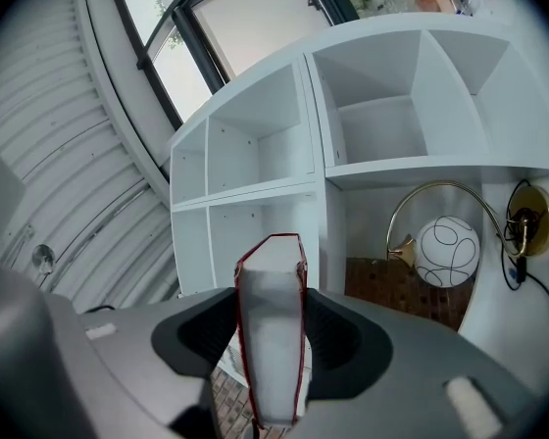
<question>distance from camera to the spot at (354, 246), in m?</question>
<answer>0.857</answer>
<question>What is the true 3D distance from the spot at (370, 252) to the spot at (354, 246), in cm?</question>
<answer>11.3</answer>
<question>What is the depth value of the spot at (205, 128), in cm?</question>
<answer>45.4</answer>
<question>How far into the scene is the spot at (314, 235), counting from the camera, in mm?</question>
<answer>489</answer>
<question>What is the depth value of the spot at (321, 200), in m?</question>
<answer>0.229</answer>
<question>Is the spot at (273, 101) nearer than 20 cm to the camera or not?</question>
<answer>no</answer>
